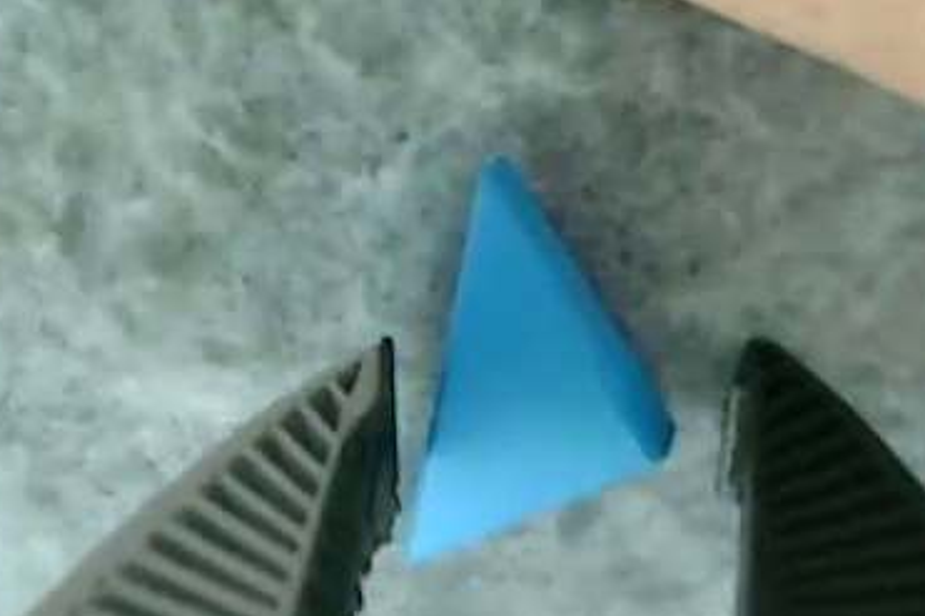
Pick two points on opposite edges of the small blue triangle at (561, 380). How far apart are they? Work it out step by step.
True span ≈ 2.2 cm
Edges: (447, 358), (660, 400)
Span in the image = sqrt((660 - 447)^2 + (400 - 358)^2) = 217 px
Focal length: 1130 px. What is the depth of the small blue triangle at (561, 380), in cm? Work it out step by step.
Distance = focal length * true span / span in the image = 1130 * 2.2 / 217 = 11.5 cm
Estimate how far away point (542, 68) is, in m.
0.107
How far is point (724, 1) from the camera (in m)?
0.096
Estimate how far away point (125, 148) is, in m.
0.112
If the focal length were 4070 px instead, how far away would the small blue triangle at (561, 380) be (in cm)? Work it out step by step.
Distance = focal length * true span / span in the image = 4070 * 2.2 / 217 = 41.3 cm
